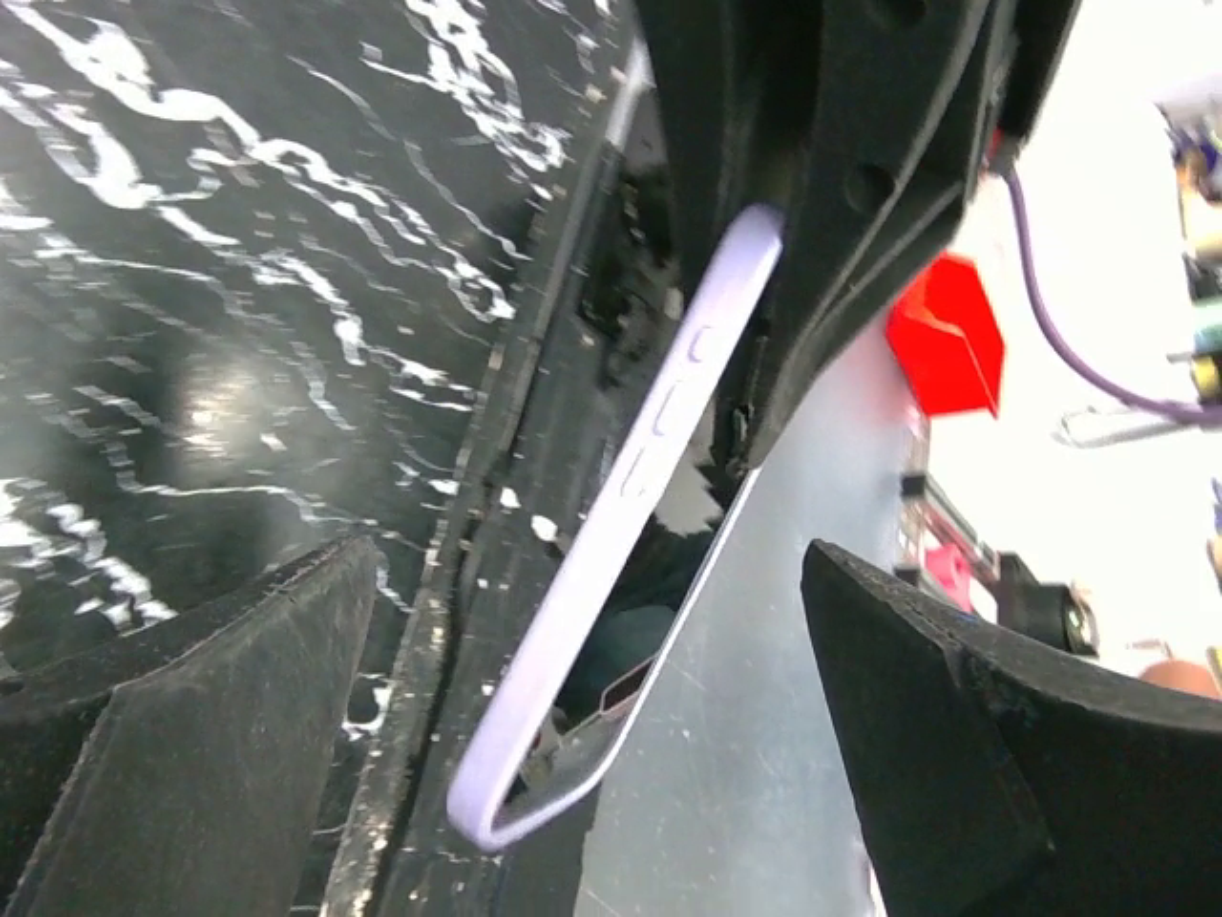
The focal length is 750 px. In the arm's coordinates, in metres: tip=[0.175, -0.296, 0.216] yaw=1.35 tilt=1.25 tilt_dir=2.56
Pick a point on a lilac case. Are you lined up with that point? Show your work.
Lilac case: pixel (739, 268)
Spot straight below the gripper: (587, 555)
Gap right in the image ≈ 0.009 m
Gap up in the image ≈ 0.055 m
Image right, in the arm's axes = (cos(yaw), sin(yaw)) = (cos(1.35), sin(1.35)) = (0.219, 0.976)
Image up, in the arm's axes = (-sin(yaw), cos(yaw)) = (-0.976, 0.219)
Move = gap right × image right + gap up × image up = 0.009 × (0.219, 0.976) + 0.055 × (-0.976, 0.219) = (-0.052, 0.021) m
Target = tip + move = (0.175, -0.296) + (-0.052, 0.021) = (0.123, -0.275) m
Length of the move = √((-0.052)² + 0.021²) = 0.056 m
Lined up (within 0.02 m)? 0.056 ≥ 0.02, so no
